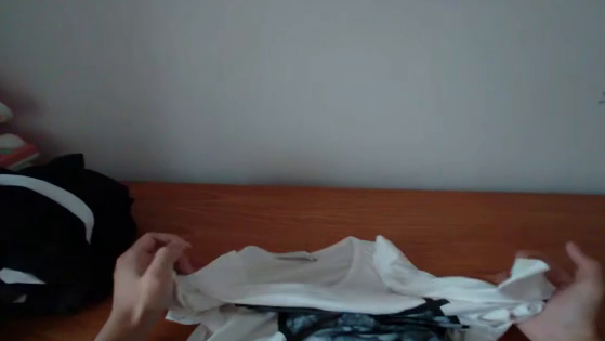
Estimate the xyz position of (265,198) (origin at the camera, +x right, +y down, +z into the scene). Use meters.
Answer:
(-0.072, 0.072, 0.639)

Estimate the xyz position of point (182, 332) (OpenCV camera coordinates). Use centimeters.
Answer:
(-12.9, 23.1, 33.7)

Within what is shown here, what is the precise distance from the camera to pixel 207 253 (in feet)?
1.599

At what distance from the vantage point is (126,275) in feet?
1.058

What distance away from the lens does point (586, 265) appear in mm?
319

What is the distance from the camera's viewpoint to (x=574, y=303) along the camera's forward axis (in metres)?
0.302

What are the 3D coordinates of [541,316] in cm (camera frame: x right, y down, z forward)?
(23.6, 19.3, 31.9)

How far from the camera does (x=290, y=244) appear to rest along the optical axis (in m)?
0.513

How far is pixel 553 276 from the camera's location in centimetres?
33.7

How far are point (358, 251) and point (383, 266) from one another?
5.7 cm

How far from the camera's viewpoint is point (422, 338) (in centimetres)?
30.4

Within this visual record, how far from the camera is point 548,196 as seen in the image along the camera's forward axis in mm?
692

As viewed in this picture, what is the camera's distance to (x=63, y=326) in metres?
0.355
